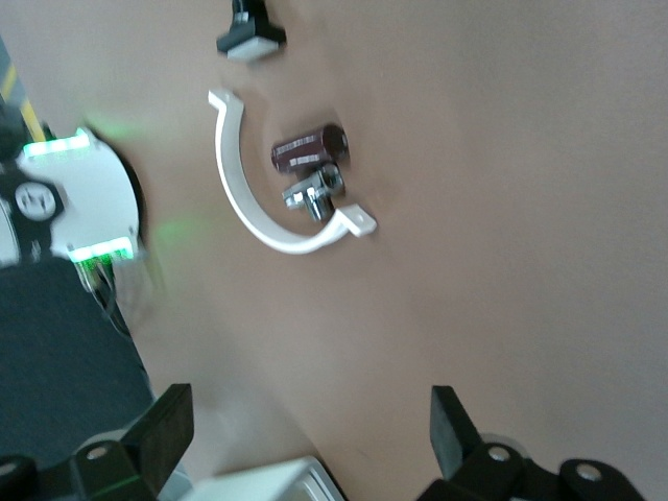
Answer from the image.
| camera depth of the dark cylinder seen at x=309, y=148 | 31.6 centimeters |
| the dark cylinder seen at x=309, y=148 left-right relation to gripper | left |
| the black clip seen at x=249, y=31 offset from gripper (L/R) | left by 5.7 centimeters |
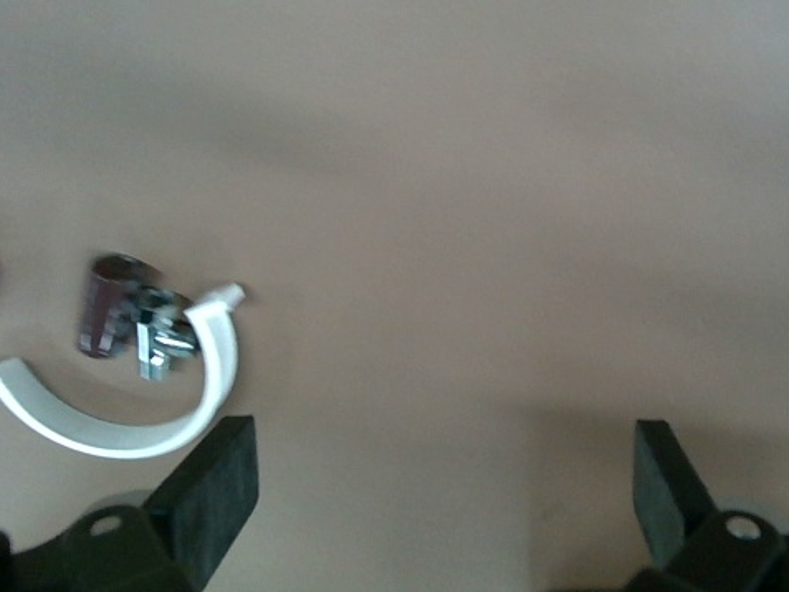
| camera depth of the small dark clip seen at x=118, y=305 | 38.7 centimeters |
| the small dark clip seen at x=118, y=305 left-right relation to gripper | left |
